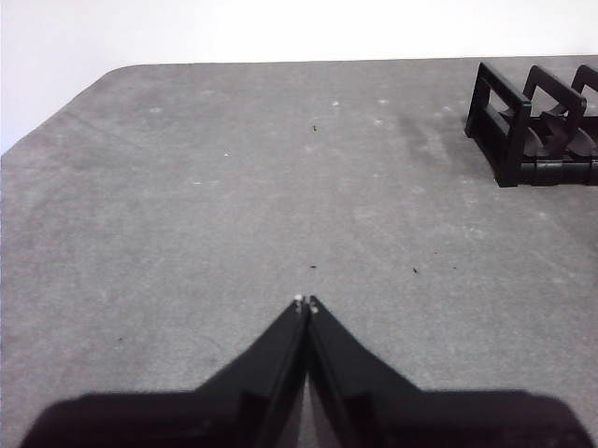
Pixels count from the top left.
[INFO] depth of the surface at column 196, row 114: 558 mm
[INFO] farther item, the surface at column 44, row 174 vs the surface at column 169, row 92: The surface at column 169, row 92
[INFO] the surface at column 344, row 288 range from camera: 294 mm
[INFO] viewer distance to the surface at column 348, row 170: 428 mm
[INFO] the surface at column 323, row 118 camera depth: 536 mm
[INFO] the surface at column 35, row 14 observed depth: 690 mm
